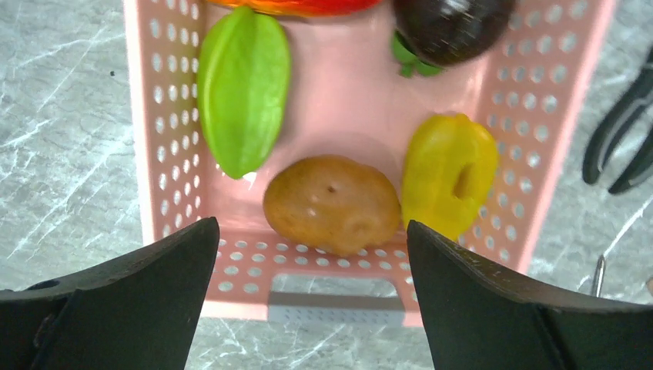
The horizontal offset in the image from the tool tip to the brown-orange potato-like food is 0.010 m right.
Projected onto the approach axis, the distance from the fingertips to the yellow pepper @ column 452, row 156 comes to 0.058 m.
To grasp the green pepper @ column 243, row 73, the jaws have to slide left.
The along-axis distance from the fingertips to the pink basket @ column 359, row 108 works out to 0.110 m.
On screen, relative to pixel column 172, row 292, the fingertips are higher.
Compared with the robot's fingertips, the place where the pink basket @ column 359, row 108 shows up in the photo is higher.
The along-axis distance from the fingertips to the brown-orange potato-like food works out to 0.036 m.
